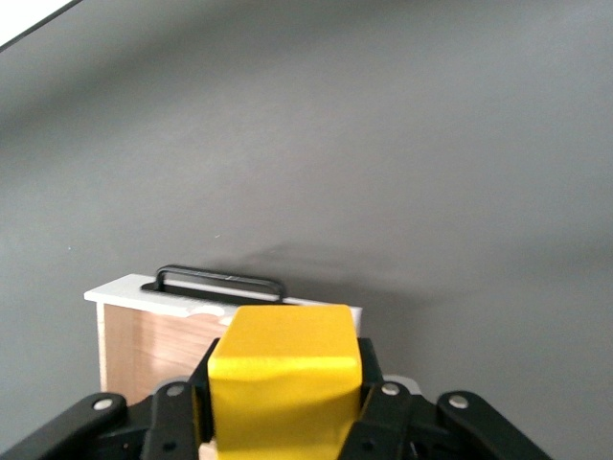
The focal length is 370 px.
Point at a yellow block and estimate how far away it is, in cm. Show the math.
Pixel: (285, 364)
Opposite edges: (210, 382), (360, 382)
Size in the image = 360 - 210 = 150 px
Real size ≈ 4.6 cm
Distance from the camera = focal length · real size / size in the image = 370 · 4.6 / 150 = 11.3 cm
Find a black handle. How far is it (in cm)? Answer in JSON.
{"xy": [275, 287], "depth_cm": 42.8}
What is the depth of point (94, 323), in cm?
66.7
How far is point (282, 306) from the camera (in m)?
0.156
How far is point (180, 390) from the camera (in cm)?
11.7
